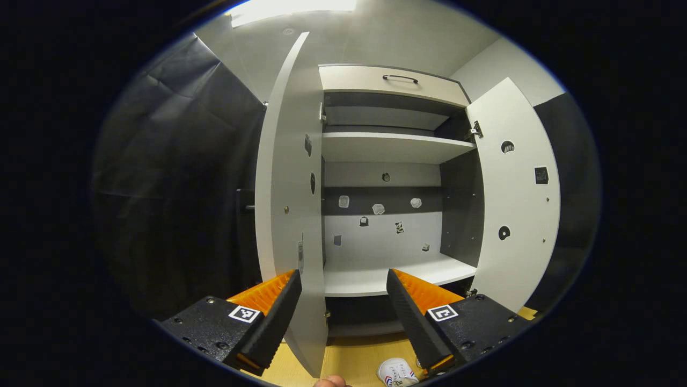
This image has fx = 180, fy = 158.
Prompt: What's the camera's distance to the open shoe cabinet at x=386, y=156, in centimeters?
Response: About 56.6 centimeters from the camera.

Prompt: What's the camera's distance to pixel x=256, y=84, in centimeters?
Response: About 99.4 centimeters from the camera.

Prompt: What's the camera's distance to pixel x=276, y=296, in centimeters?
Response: About 9.4 centimeters from the camera.

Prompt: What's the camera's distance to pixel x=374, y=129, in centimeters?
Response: About 66.2 centimeters from the camera.

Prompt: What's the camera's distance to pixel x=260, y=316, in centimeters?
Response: About 6.0 centimeters from the camera.

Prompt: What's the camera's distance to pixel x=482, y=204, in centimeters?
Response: About 38.9 centimeters from the camera.

